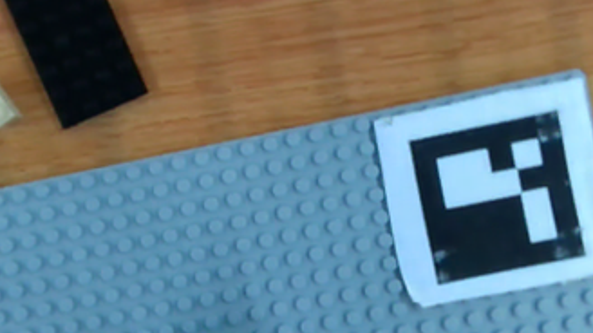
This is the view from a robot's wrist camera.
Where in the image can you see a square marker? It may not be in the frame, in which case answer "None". (503, 203)
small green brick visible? No
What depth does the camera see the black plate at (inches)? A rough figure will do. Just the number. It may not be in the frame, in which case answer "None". 11
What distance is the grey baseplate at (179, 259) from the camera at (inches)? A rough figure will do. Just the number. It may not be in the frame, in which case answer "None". 11
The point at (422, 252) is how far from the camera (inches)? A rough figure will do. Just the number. 11
